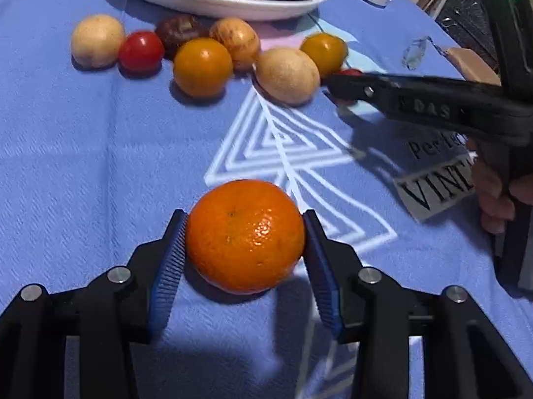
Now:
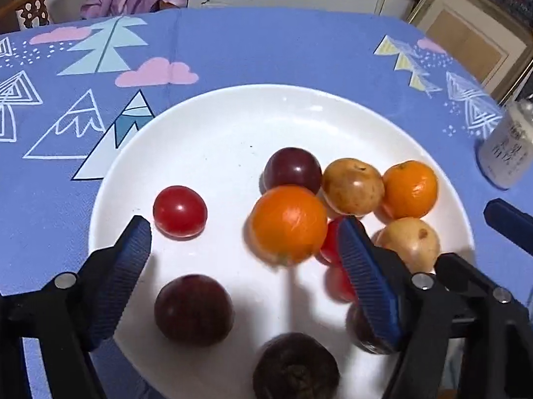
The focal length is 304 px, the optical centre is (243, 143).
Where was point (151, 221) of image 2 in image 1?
out of view
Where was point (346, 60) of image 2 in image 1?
out of view
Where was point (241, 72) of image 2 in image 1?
out of view
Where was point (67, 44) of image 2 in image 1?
out of view
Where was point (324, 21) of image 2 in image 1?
out of view
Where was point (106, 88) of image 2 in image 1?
out of view
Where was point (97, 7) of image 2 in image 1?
out of view
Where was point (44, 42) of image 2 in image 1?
out of view
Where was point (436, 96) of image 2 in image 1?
out of view
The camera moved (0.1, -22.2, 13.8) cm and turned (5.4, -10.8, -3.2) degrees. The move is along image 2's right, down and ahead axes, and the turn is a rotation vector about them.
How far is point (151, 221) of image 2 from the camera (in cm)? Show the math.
Match in image 1: out of view, so can't triangulate
Depth by eye ≈ 18.5 cm
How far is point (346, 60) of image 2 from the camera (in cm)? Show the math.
Match in image 1: out of view, so can't triangulate
Depth by eye ≈ 37.0 cm
